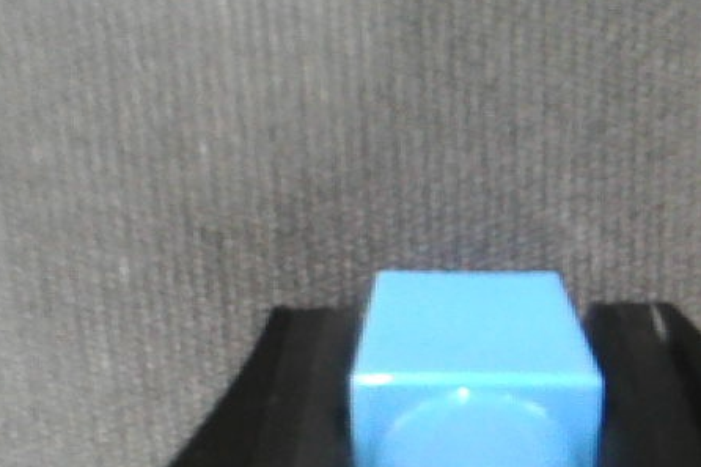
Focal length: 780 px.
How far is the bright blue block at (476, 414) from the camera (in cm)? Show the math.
Actual size ≈ 2.8 cm
Opposite edges: (349, 414), (601, 414)
Size in the image = 601 - 349 = 252 px
Distance from the camera = focal length * actual size / size in the image = 780 * 2.8 / 252 = 8.7 cm
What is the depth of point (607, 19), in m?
0.140
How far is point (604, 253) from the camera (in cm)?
14.7
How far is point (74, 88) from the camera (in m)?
0.139
